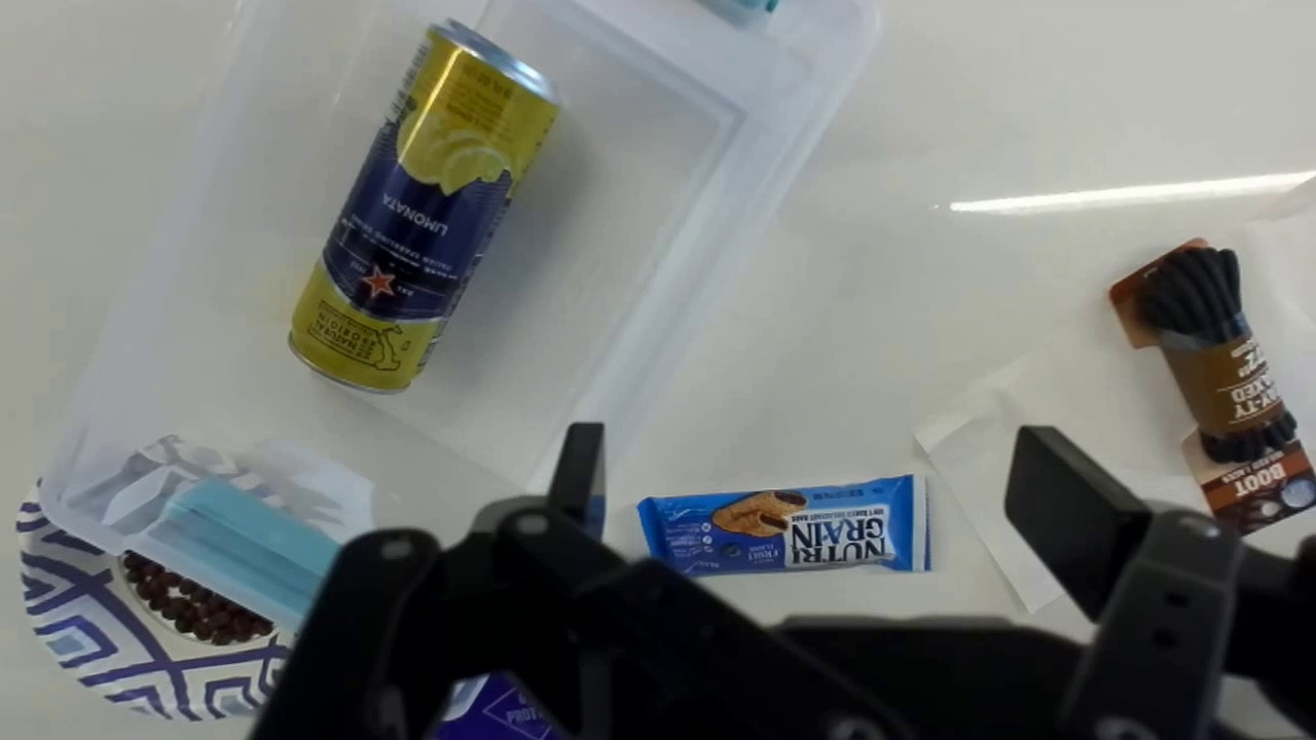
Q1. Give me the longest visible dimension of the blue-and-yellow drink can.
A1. 14.5 centimetres.

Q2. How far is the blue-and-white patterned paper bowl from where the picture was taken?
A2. 38.6 centimetres.

